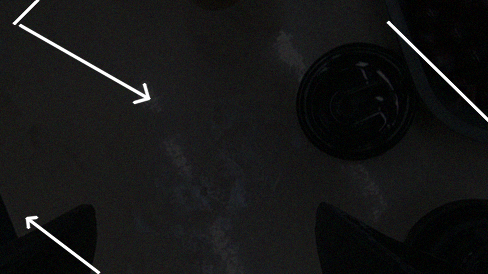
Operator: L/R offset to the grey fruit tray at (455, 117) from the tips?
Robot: right: 16.5 cm
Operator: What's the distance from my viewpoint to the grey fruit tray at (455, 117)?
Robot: 26.8 cm
